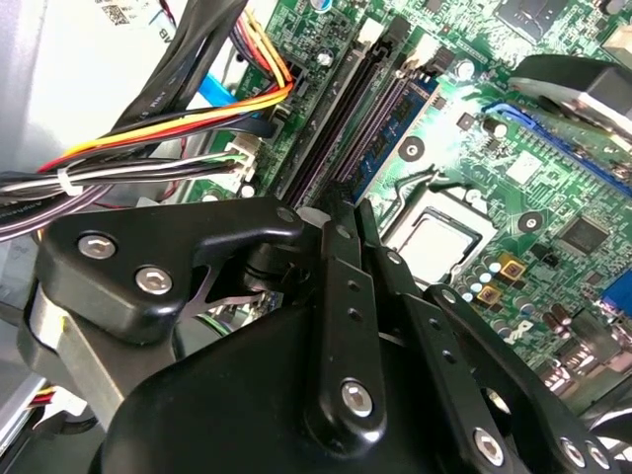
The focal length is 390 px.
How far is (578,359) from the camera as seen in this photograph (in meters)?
0.23

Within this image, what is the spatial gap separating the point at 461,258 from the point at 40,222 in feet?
0.60

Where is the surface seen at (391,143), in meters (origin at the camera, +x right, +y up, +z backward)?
(0.033, 0.038, -0.166)

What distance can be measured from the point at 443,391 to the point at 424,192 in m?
0.12

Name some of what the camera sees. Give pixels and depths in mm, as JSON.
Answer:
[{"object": "green motherboard", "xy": [474, 149], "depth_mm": 179}]

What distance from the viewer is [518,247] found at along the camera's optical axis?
0.20 metres

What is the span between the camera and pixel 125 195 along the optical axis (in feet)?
0.66

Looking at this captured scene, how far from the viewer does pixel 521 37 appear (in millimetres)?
157

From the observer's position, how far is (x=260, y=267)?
11.2 centimetres

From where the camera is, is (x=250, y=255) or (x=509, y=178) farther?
(x=509, y=178)

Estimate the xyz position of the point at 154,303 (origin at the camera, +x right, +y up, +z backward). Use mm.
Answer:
(-28, -12, -69)

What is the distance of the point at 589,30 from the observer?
0.511 feet

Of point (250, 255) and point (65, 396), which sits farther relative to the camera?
point (65, 396)

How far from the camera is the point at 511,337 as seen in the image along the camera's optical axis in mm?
233

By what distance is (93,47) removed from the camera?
174 mm

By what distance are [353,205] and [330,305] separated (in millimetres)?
74

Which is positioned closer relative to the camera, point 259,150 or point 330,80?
point 330,80

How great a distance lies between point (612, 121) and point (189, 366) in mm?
122
